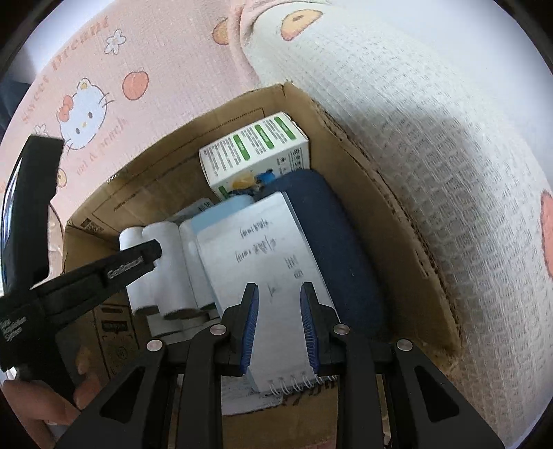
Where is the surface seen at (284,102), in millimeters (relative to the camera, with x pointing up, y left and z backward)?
(125, -10, -179)

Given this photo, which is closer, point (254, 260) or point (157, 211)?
point (254, 260)

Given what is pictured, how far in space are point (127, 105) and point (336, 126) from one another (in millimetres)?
456

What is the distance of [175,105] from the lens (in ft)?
1.13

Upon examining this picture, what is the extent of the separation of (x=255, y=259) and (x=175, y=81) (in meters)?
0.40

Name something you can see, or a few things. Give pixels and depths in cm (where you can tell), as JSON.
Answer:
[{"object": "pink cartoon-cat printed blanket", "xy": [86, 104]}, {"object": "dark blue rounded pouch", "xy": [332, 242], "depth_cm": 14.7}, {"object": "white spiral-bound notebook", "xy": [249, 256], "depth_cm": 15.1}, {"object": "white waffle-weave cushion", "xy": [432, 155]}, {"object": "pale blue flat box", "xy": [228, 207]}]

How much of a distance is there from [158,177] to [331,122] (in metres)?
0.18

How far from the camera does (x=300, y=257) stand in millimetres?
141

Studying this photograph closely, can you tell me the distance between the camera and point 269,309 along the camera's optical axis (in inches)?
5.43

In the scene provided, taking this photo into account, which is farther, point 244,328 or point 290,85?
point 290,85

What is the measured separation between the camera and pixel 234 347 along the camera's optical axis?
2.72 inches

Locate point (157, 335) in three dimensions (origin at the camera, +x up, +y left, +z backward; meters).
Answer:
(-0.127, 0.143, -0.208)

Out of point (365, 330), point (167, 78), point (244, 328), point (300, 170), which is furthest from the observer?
point (167, 78)

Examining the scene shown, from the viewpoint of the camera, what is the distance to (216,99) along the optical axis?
13.80 inches

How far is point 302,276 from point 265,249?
32 mm

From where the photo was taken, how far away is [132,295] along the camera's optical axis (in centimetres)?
18.4

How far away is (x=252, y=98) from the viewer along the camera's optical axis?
17.2cm

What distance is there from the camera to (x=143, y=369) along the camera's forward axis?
5.0cm
